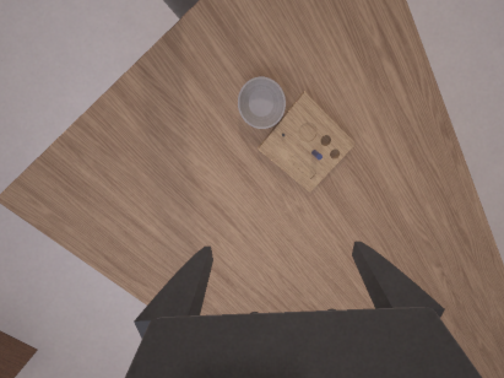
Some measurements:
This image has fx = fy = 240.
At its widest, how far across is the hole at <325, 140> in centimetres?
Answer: 2.2
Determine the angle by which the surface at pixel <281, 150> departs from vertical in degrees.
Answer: 90
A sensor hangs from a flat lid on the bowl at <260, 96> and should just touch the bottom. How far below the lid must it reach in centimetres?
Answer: 2.9
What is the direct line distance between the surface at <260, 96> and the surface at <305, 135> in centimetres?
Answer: 11.6
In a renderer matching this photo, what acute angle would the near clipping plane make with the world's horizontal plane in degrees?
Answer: 20
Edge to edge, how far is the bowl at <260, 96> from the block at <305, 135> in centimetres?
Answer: 1.0
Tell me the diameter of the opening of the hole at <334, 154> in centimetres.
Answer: 2.2
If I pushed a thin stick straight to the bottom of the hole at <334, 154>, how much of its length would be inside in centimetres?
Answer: 1.5
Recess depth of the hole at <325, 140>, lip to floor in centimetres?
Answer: 1.6
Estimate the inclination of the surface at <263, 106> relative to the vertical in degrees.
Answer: 90
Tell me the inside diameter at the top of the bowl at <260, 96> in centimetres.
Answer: 8.1
